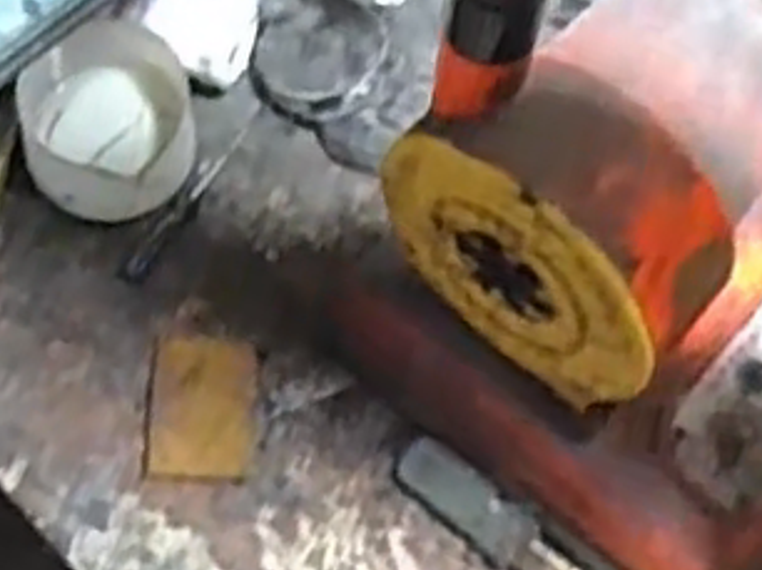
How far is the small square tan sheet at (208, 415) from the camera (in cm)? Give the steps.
Edges: (200, 333), (200, 481)
True span ≈ 7.3 cm
Span in the image = 481 - 333 = 148 px
Focal length ≈ 1420 px
Distance = focal length · true span / span in the image = 1420 · 7.3 / 148 = 70.0 cm
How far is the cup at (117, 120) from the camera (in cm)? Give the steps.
Edges: (107, 17), (107, 224)
True span ≈ 10.8 cm
Span in the image = 224 - 17 = 207 px
Distance = focal length · true span / span in the image = 1420 · 10.8 / 207 = 74.1 cm
